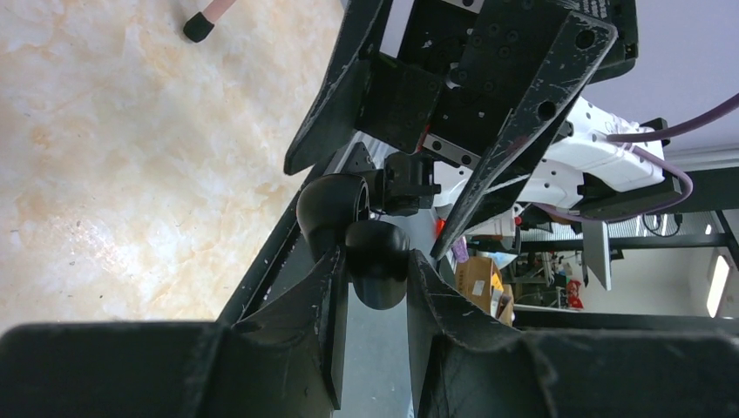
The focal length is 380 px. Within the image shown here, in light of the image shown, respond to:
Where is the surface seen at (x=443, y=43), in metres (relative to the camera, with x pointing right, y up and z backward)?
(0.038, 0.093, -0.212)

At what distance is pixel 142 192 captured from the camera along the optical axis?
31.5 centimetres

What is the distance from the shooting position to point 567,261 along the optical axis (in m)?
5.804

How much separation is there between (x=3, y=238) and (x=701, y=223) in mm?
3653

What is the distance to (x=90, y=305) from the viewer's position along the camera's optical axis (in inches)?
10.77

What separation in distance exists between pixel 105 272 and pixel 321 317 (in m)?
0.283

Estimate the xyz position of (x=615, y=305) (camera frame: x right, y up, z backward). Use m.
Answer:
(3.048, -1.222, -4.737)

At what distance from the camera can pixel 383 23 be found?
197 millimetres

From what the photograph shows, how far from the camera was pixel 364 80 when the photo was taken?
21.1 cm

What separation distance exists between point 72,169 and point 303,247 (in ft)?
0.885

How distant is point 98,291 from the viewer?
28.0 cm

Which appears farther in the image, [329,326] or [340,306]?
[340,306]

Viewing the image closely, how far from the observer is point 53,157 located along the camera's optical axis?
26.1 cm

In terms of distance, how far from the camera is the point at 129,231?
30.3cm

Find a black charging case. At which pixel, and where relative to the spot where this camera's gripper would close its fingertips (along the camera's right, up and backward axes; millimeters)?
[376, 259], offset (0, 2, 22)

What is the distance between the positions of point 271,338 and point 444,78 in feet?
0.614

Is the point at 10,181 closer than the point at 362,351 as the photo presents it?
Yes

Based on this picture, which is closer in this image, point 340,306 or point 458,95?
point 340,306
